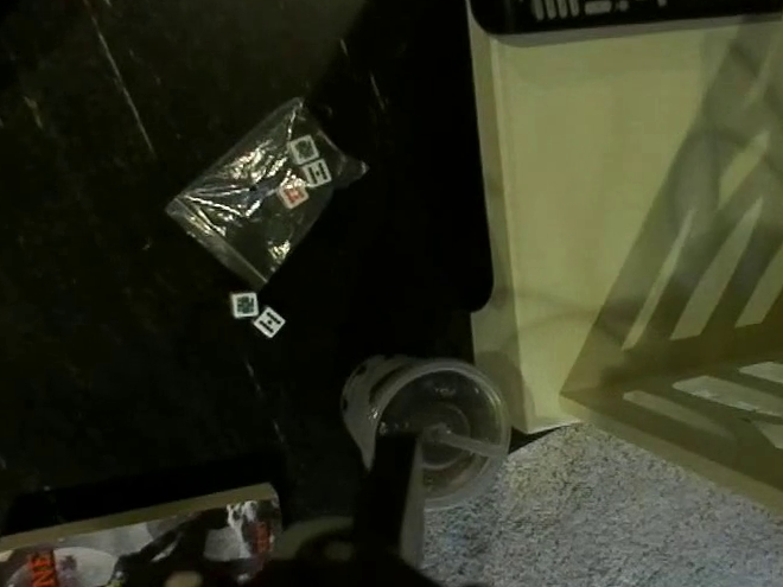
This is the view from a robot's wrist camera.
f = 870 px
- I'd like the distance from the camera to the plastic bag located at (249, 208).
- The camera is 59.9 cm from the plastic bag located at (249, 208).
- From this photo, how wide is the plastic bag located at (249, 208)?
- Just about 7.4 cm.
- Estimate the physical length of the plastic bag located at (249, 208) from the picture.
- Roughly 11.3 cm.
